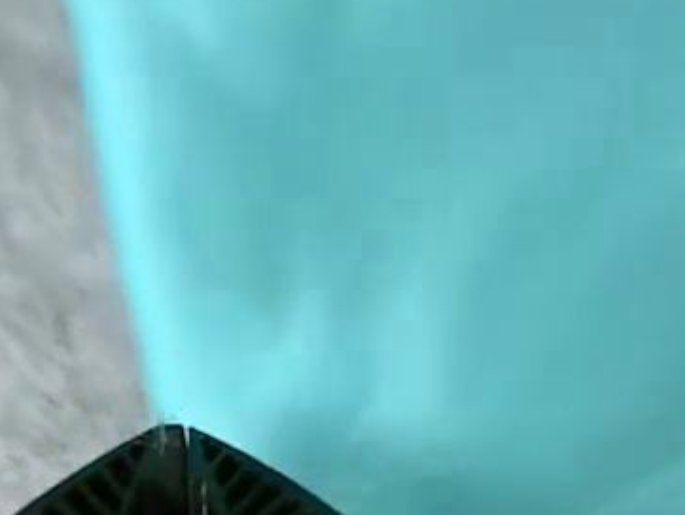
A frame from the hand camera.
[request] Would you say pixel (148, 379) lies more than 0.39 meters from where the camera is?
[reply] Nope.
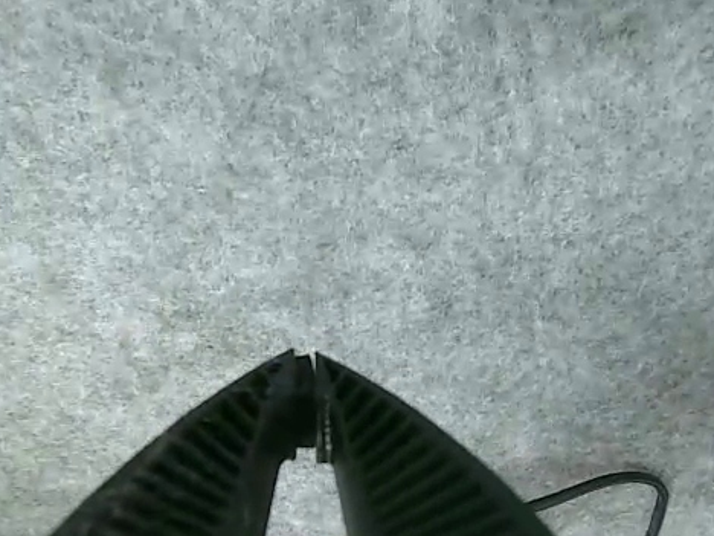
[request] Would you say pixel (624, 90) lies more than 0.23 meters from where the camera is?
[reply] Nope.
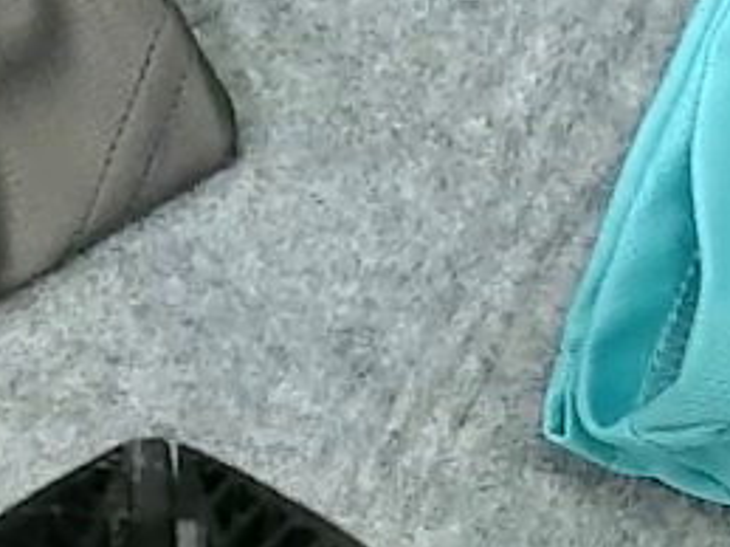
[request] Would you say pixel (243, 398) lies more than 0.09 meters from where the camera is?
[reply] Yep.
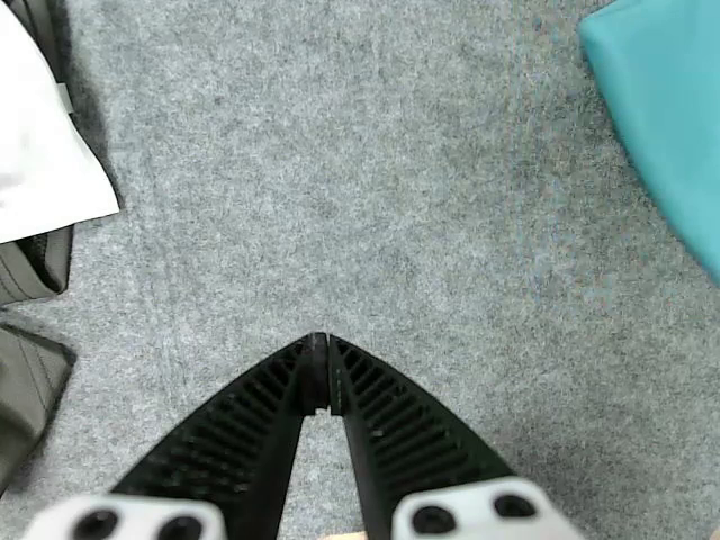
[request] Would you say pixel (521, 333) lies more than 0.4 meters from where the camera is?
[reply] Nope.
